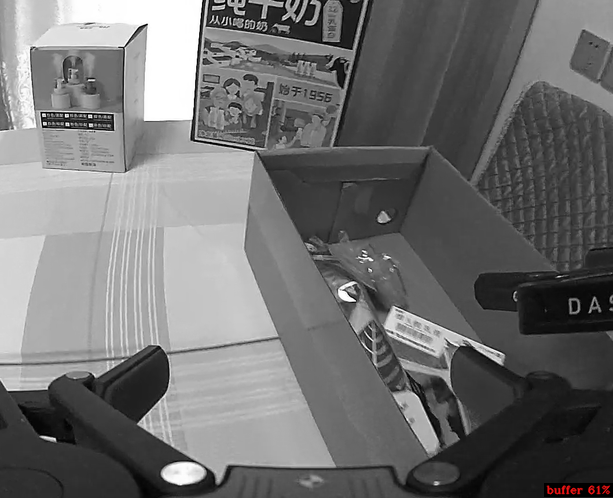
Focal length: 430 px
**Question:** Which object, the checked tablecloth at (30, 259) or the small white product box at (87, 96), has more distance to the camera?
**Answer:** Probably the small white product box.

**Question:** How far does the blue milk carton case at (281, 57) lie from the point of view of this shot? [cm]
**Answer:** Depth: 54.0 centimeters.

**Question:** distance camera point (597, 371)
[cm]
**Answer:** 29.0 centimeters.

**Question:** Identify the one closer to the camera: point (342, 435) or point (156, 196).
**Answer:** It's point (342, 435).

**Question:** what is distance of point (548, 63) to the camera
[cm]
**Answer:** It's roughly 75.1 centimeters from the lens.

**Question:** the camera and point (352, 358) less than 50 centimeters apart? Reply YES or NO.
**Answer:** YES

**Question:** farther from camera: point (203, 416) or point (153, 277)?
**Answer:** The more distant is point (153, 277).

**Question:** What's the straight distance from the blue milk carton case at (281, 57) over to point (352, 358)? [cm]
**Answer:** approx 43.5 centimeters

